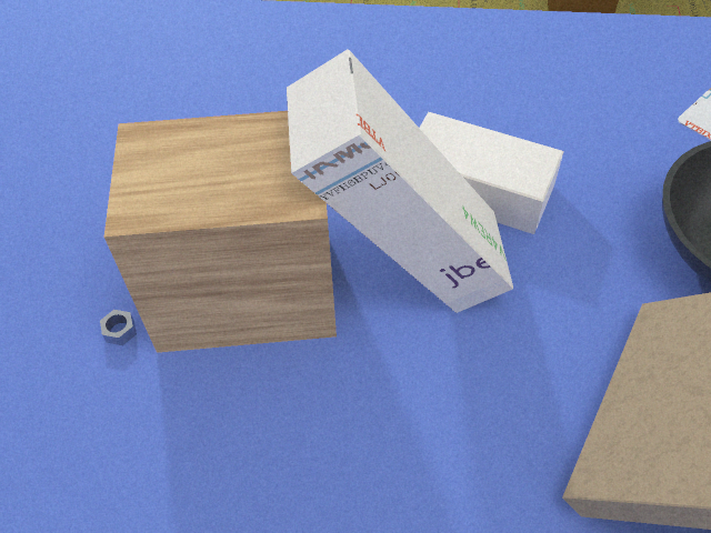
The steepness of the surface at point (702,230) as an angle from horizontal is 1°.
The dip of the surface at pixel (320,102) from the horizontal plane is 33°.
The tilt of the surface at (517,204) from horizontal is 90°.
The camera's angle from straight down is 36°.
